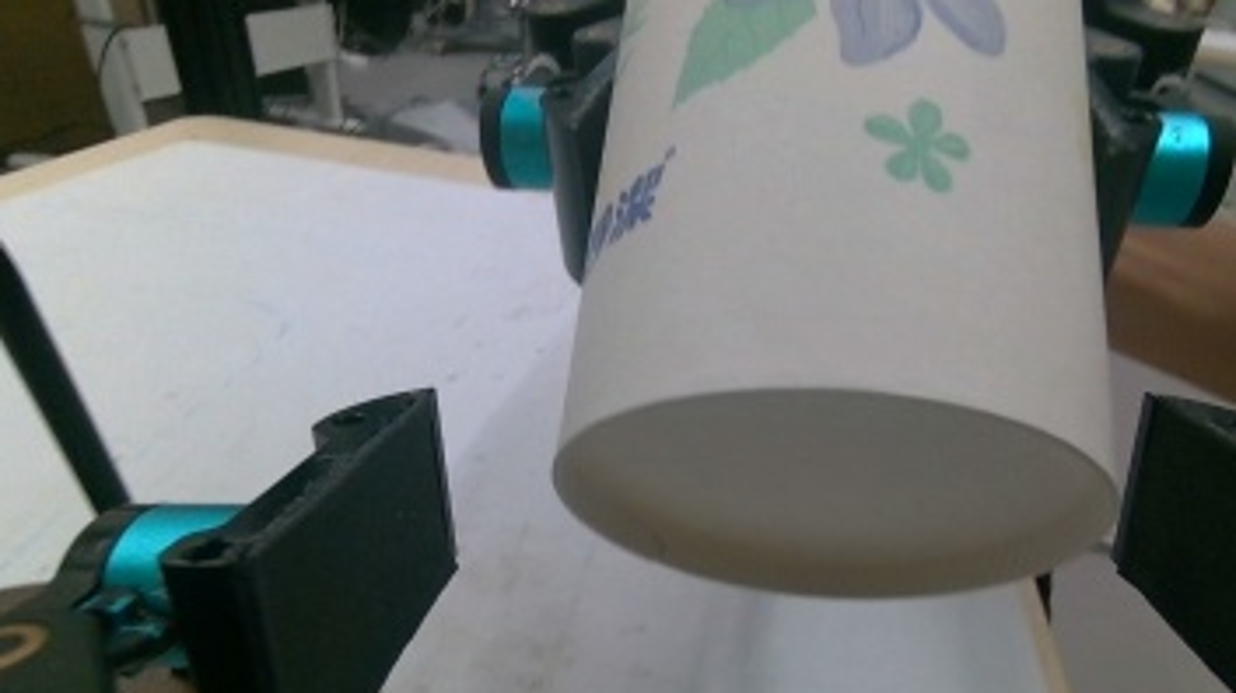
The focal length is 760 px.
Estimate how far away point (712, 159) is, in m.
0.081
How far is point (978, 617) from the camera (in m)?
0.245
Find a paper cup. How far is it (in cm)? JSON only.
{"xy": [835, 439], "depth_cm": 7.7}
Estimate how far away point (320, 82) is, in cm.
241.5
